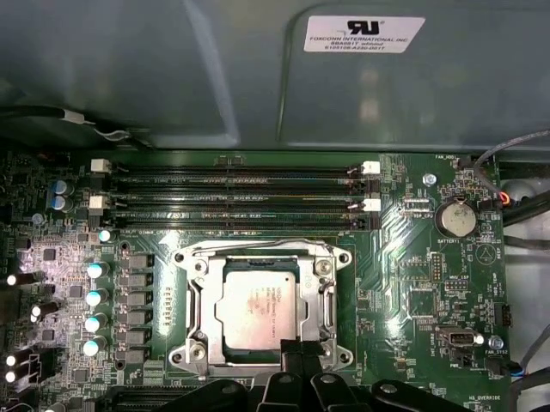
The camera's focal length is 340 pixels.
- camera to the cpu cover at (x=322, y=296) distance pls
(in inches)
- 7.4 inches
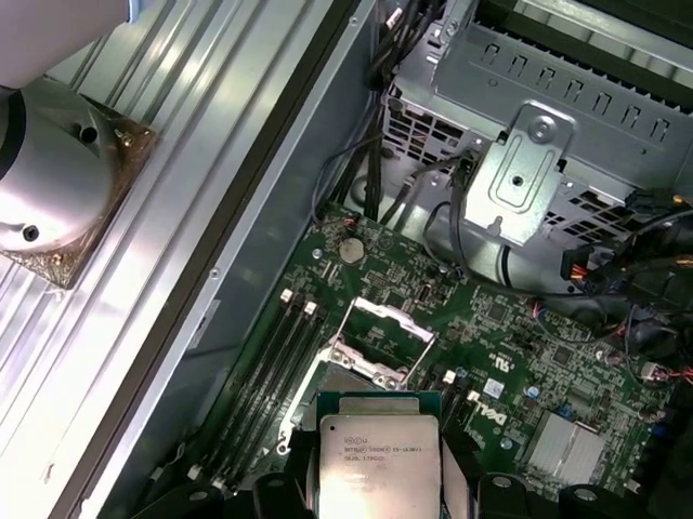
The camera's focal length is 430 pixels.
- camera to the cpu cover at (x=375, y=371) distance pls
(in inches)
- 12.7 inches
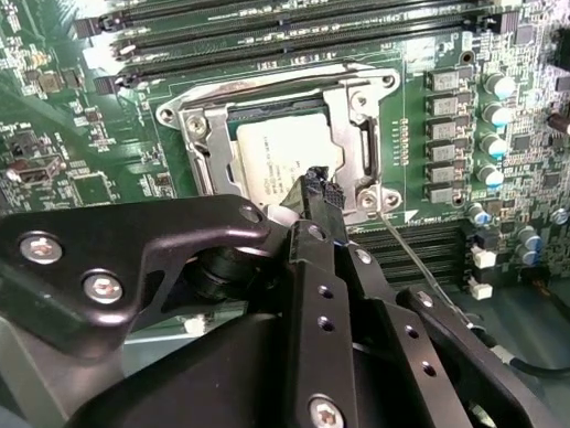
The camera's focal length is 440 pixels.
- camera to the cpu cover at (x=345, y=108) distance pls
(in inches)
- 7.1 inches
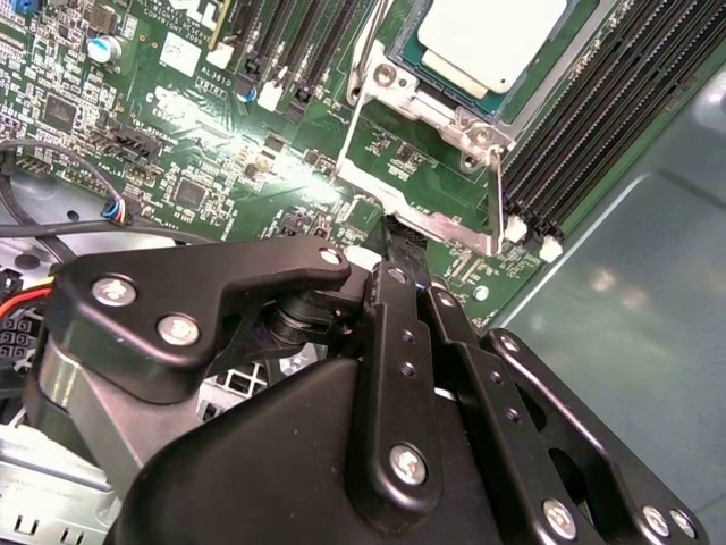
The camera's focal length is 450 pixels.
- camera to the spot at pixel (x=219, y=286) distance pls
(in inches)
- 3.3 inches
